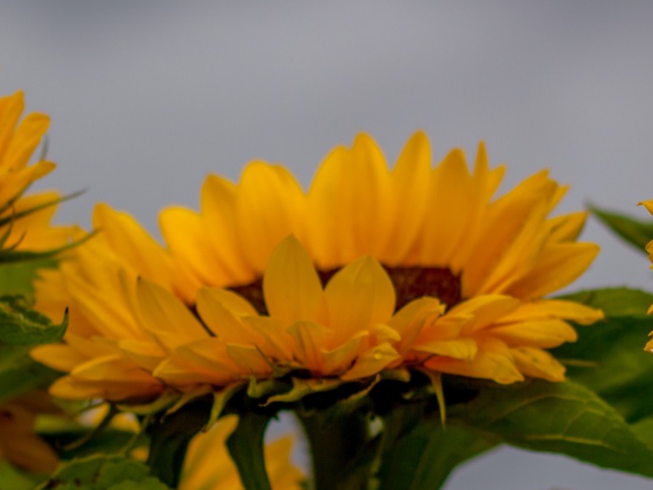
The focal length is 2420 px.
how long is the sunflower at pixel <324, 279> actually, not in the image
Answer:
about 15.5 centimeters
